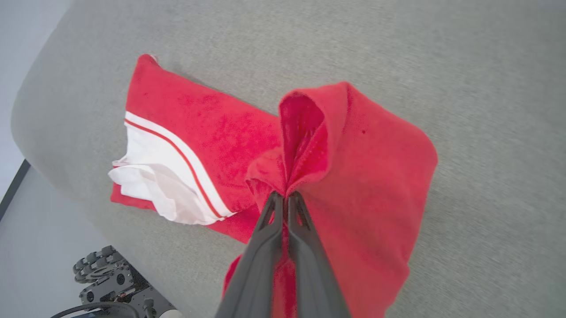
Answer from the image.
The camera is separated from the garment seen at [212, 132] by 8.2 in.
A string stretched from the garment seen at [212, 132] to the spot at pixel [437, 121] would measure 8.0 in.
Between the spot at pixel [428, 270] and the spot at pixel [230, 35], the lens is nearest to the spot at pixel [428, 270].
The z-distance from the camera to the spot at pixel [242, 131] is 8.0 in.
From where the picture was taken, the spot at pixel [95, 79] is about 12.1 in away.
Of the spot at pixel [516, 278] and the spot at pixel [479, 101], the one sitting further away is the spot at pixel [479, 101].
